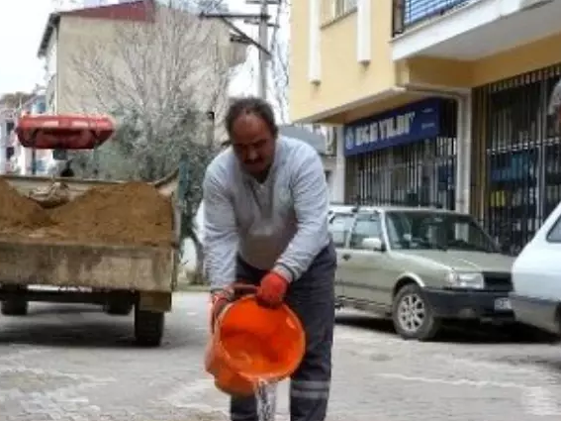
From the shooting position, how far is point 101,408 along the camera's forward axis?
6.35m

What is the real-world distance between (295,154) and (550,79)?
1113 cm

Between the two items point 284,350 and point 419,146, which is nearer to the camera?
point 284,350

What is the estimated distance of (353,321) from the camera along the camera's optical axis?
14.2 metres

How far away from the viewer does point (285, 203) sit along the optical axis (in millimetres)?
4404

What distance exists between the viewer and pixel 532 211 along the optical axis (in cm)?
1497

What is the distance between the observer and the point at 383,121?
18.9 m

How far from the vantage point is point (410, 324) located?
37.9 ft

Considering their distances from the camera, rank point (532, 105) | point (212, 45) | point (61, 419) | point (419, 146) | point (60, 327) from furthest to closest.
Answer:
point (212, 45) → point (419, 146) → point (532, 105) → point (60, 327) → point (61, 419)

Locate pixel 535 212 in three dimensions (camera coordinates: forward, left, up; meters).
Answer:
(14.90, -3.69, -0.04)

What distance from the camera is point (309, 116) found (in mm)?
20414

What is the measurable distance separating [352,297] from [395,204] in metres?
6.52

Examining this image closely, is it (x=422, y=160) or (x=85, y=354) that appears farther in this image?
(x=422, y=160)

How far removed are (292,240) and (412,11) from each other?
490 inches

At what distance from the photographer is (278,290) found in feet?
13.3

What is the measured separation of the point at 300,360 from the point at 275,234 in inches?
22.7

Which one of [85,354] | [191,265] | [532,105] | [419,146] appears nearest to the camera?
[85,354]

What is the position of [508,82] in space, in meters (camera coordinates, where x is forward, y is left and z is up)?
(15.79, -3.47, 1.94)

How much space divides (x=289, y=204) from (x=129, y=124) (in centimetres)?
2511

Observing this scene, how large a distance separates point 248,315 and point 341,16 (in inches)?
598

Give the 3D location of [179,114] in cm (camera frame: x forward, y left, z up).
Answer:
(2838, 285, 270)

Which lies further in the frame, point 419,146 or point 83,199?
point 419,146

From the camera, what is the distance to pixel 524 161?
15.2 metres
